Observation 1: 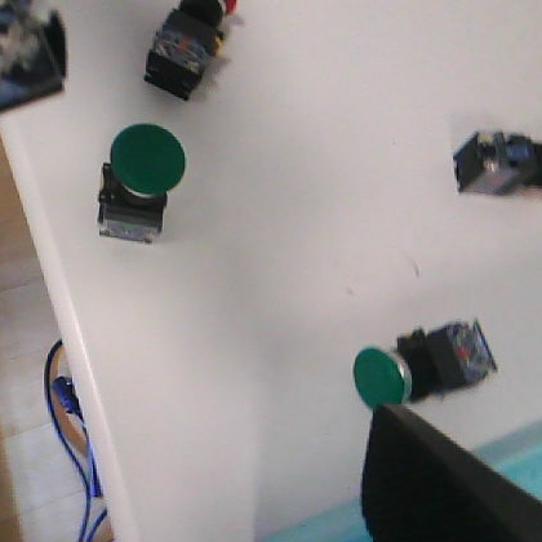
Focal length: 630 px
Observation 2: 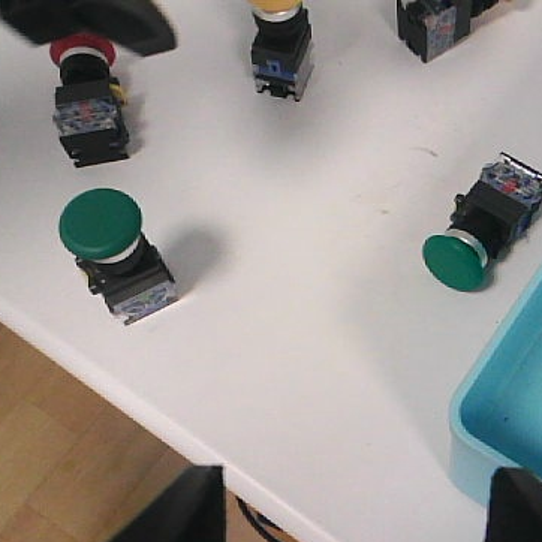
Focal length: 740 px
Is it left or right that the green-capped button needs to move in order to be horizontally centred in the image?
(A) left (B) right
B
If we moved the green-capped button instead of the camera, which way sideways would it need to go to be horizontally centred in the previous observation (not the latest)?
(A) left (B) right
B
